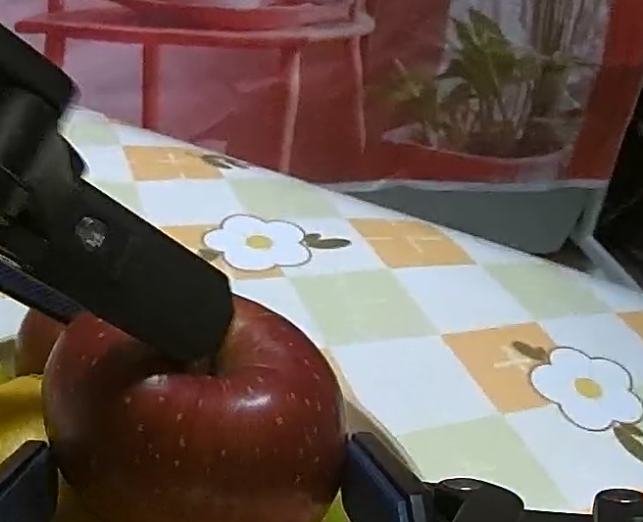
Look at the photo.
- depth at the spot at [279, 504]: 12.3 cm.
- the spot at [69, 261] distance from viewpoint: 10.8 cm.
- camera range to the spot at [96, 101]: 89.7 cm.
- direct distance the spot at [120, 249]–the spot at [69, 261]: 0.9 cm.
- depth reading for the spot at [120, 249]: 11.3 cm.
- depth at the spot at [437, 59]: 101.4 cm.
